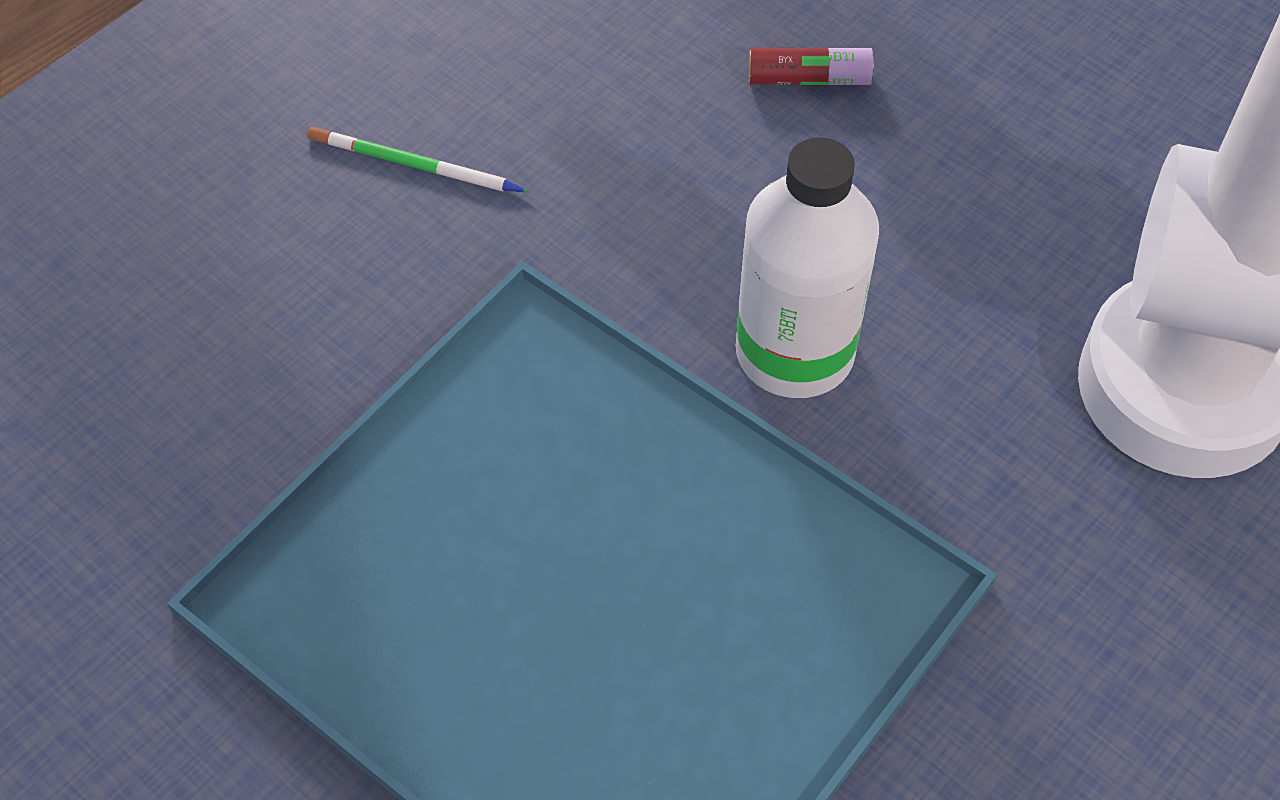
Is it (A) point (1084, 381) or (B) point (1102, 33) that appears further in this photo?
(B) point (1102, 33)

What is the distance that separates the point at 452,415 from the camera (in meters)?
0.866

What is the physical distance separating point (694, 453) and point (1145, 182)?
1.017 ft

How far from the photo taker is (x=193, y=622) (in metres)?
0.796

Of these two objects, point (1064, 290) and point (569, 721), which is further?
point (1064, 290)

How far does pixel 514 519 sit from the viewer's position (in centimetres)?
83.4

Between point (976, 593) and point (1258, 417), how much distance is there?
16.6 centimetres

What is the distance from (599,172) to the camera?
37.57 inches

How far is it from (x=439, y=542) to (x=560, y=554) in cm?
5.9

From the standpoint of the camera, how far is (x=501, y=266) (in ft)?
3.017

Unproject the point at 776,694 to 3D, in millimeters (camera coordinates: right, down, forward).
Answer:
(63, 136, 786)

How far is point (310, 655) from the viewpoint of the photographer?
2.611ft

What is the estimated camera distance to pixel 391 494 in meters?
0.841

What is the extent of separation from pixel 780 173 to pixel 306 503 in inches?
12.68

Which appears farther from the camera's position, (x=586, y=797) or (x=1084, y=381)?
(x=1084, y=381)

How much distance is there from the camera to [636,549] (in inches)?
32.49

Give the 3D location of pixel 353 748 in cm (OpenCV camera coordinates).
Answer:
(-12.8, 15.6, 76.3)
